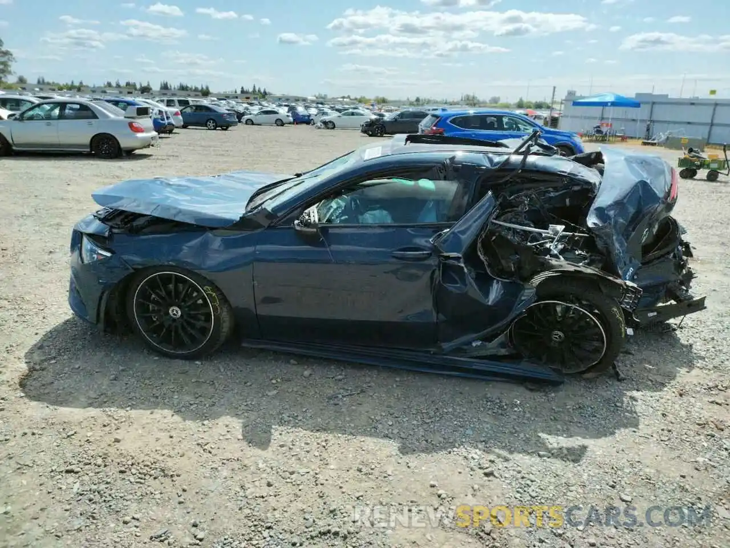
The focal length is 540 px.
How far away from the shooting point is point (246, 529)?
8.27 feet

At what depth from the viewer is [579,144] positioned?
48.8 feet

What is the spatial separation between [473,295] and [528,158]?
1.10 metres

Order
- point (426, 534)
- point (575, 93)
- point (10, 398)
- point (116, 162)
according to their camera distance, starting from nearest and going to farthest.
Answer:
point (426, 534)
point (10, 398)
point (116, 162)
point (575, 93)

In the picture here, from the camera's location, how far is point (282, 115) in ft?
131

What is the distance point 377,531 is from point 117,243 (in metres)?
2.62

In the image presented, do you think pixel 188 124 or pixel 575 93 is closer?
pixel 188 124

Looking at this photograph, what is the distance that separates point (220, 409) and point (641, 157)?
3.92m

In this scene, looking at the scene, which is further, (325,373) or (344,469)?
(325,373)

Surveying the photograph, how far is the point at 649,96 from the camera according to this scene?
113 ft

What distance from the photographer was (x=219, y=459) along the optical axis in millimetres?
2965

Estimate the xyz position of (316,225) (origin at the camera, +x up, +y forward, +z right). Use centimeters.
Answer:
(32, 354, -32)

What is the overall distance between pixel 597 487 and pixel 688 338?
234cm

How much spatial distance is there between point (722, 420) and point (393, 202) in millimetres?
2503

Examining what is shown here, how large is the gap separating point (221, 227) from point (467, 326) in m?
1.80

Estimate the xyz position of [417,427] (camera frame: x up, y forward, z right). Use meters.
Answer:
(-0.93, 3.26, 0.32)

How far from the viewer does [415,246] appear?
3.49m

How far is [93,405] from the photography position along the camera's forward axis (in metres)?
3.42

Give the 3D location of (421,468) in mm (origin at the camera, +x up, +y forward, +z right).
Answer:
(-1054, 2928, 308)

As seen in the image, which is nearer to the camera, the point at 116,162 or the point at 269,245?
the point at 269,245

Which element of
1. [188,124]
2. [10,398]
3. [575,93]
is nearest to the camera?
[10,398]

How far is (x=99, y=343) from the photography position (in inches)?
164

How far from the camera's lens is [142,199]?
12.9 ft
